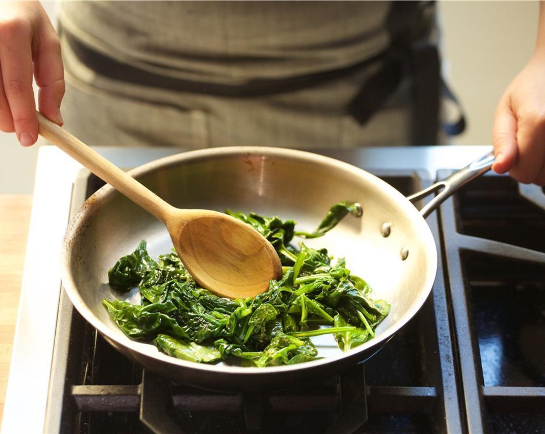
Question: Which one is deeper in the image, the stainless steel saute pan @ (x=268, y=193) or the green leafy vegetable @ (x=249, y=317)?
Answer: the stainless steel saute pan

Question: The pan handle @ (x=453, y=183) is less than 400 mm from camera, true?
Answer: nope

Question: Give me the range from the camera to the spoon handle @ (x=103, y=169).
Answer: about 684 mm

